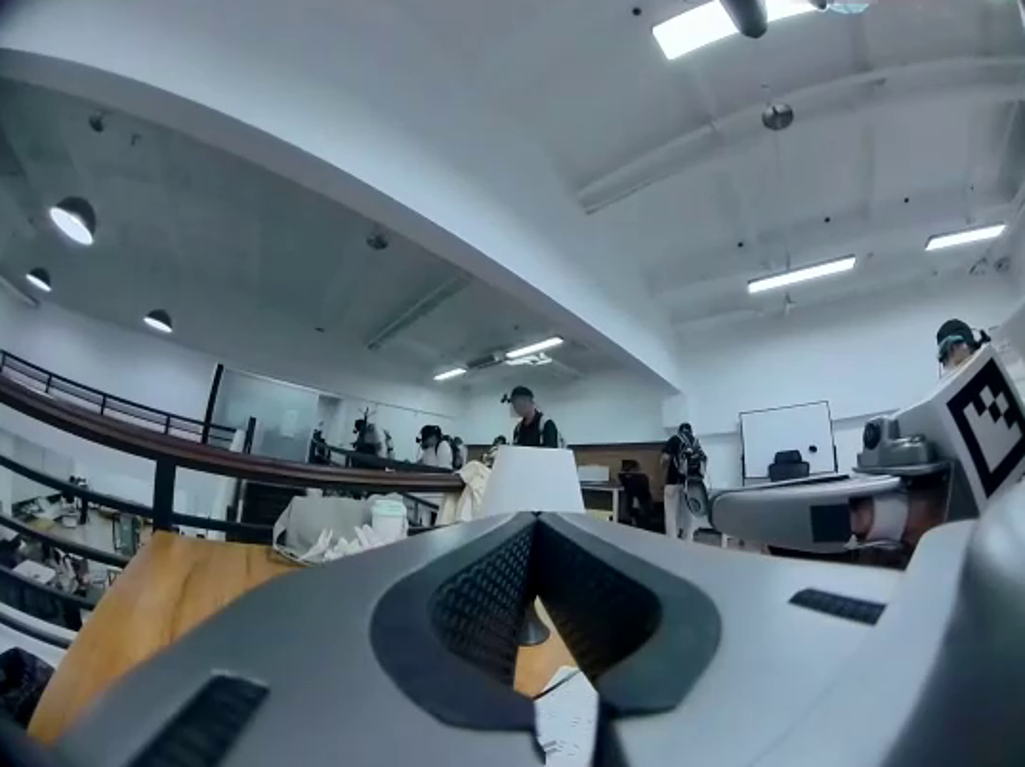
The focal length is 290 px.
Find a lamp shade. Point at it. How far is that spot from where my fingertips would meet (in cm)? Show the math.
Where the fingertips would meet: at (558, 504), depth ≈ 11.0 cm
Lamp shade: at (525, 477), depth ≈ 43.8 cm
Ahead = object depth - fingertip depth = 43.8 - 11.0 = 32.8 cm
Right of the fingertips ≈ -2.9 cm
Down from the fingertips ≈ 11.4 cm
Total distance = √(ahead² + right² + down²) = √(32.8² + (-2.9)² + 11.4²) = 34.8 cm
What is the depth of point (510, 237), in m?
1.638
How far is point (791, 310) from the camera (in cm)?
333.4
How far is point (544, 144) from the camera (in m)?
2.034
